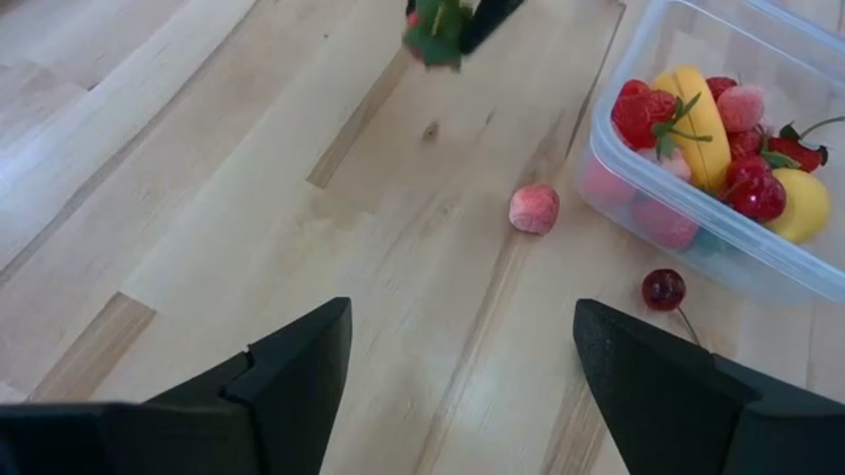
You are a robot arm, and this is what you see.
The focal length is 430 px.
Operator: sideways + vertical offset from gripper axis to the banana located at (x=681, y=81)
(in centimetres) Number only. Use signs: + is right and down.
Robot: (14.8, -6.0)
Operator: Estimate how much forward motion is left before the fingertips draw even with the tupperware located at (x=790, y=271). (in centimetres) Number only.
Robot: 8.4
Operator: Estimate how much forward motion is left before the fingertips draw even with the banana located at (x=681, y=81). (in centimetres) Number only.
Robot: 18.6
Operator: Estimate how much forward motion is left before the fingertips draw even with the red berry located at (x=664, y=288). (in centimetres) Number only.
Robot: 11.1
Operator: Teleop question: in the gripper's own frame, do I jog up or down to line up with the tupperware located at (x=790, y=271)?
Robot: down
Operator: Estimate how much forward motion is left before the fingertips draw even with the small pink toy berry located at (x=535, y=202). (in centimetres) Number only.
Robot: 13.0
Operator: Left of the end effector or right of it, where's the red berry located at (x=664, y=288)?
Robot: right
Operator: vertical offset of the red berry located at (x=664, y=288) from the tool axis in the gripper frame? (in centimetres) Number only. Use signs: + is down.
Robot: 4.6
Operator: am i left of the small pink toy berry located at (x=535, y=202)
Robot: yes
